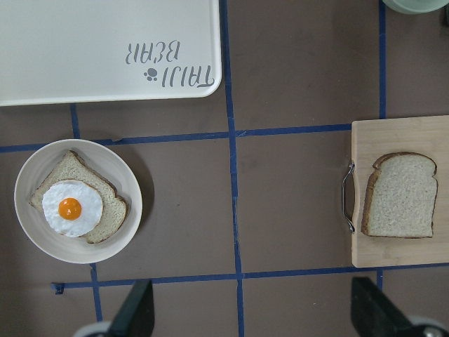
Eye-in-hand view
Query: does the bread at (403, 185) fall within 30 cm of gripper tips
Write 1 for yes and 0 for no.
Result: 0
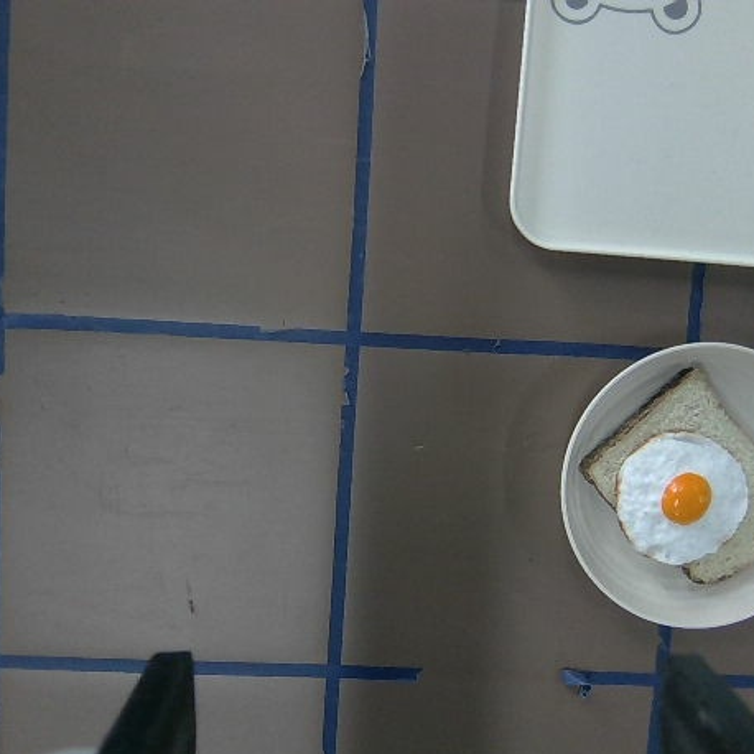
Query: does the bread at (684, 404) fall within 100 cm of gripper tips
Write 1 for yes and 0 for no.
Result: 1
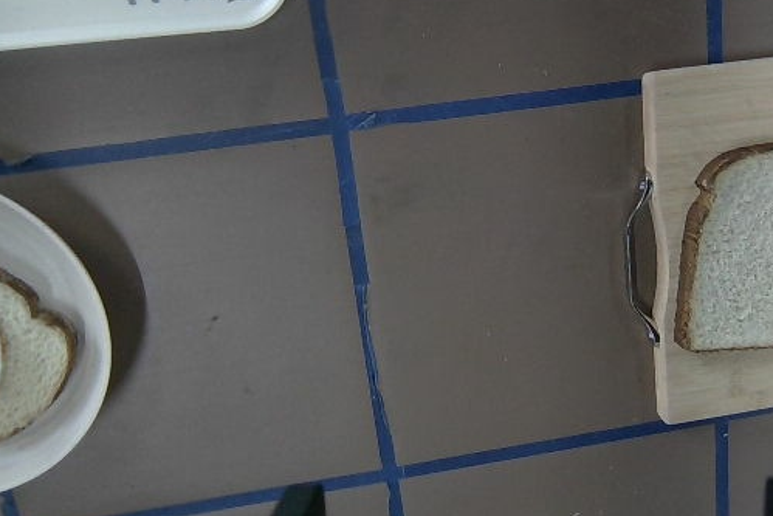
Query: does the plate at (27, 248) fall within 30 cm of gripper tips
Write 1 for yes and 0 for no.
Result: 0
